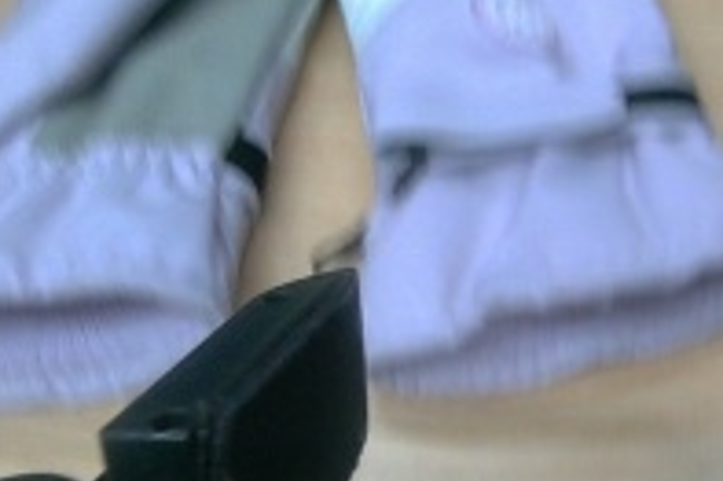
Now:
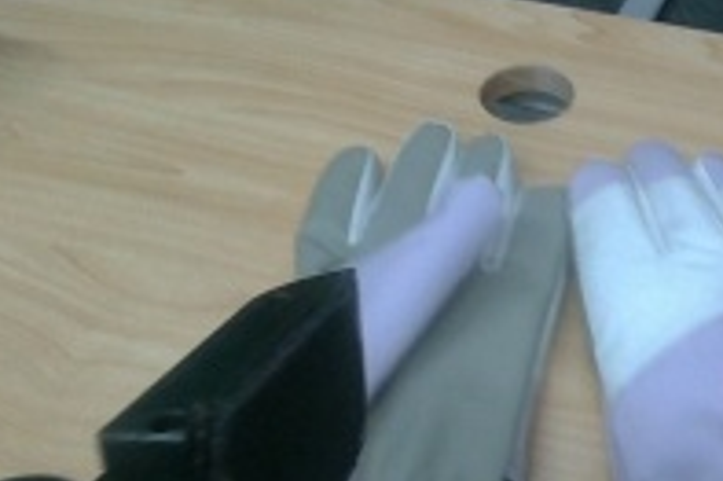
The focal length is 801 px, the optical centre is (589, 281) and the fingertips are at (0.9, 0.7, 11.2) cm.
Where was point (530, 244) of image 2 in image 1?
out of view
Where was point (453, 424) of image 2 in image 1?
[178, 88]
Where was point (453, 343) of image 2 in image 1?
[186, 29]
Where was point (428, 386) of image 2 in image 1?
[154, 63]
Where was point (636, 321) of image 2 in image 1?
out of view
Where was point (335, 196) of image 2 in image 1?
out of view
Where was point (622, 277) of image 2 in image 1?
out of view
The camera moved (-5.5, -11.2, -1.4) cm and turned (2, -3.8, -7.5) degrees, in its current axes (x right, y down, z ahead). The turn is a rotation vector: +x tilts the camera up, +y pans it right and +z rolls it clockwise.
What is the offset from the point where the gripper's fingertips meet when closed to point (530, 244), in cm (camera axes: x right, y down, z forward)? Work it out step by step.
Same point in image 1: out of view, so can't triangulate
Depth by eye ~ 32.7 cm
Right of the camera = (x - centre x) * depth / focal length = (530 - 589) * 32.7 / 801 = -2.4 cm
Down from the camera = (y - centre y) * depth / focal length = (244 - 281) * 32.7 / 801 = -1.5 cm
Offset = (right, down, depth) - fingertips = (-2.4, -1.5, 32.7) - (0.9, 0.7, 11.2) = (-3.3, -2.2, 21.5) cm
If I closed now, would that point be between the fingertips? no
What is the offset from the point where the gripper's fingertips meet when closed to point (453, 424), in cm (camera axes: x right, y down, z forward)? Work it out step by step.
Same point in image 1: (178, 88)
Lens distortion: small
With the camera's turn undone = (178, 88) rotated by (-2, 3.8, 7.5) degrees = (271, 76)
Disparity in y = 76 - 424 = -348 px
Pixels from centre = 76 - 281 = -205 px
Depth = (focal length * move down - pixels from centre * move ahead) / disparity = (801 * (-11.2) - (-205) * (-1.4)) / (-348) = (-8971.2 - 287) / (-348) = -9258.2 / (-348) = 26.6 cm
Right of the camera = (x - centre x) * depth / focal length = (453 - 589) * 26.6 / 801 = -4.5 cm
Down from the camera = (y - centre y) * depth / focal length = (424 - 281) * 26.6 / 801 = 4.7 cm
Offset = (right, down, depth) - fingertips = (-4.5, 4.7, 26.6) - (0.9, 0.7, 11.2) = (-5.4, 4.0, 15.4) cm
If I closed now, would that point be between the fingertips? no
